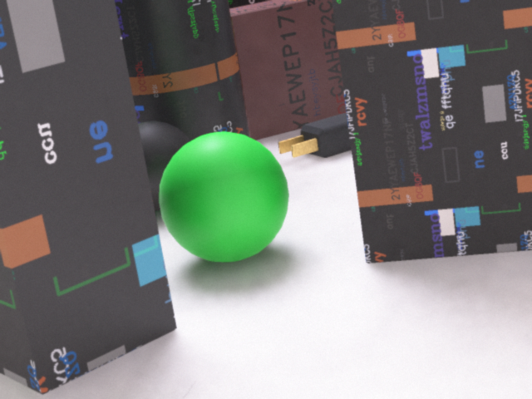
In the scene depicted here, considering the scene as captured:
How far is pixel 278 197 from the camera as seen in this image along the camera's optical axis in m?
0.406

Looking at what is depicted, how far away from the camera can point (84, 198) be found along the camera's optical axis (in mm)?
335

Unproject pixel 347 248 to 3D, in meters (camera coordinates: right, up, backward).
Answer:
(0.033, -0.020, -0.418)

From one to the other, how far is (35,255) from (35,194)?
19mm

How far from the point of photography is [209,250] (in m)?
0.405

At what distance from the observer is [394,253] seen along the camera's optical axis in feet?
1.300

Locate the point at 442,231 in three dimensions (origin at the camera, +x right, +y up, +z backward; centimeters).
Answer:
(6.6, -1.2, -39.0)

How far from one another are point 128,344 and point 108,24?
4.19 inches

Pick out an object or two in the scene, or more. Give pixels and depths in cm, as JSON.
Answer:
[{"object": "charger", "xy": [320, 138], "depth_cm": 54.5}, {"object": "ball", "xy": [224, 197], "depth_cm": 39.5}]

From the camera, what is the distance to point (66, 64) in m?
0.324

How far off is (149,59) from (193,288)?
162 millimetres

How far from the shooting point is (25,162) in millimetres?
319

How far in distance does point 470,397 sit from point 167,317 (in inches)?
4.58

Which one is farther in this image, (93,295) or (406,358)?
(93,295)

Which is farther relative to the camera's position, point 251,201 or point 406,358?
point 251,201

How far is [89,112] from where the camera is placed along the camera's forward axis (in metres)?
0.332

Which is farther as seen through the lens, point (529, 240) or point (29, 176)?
point (529, 240)

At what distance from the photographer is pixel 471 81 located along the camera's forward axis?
37.1 centimetres
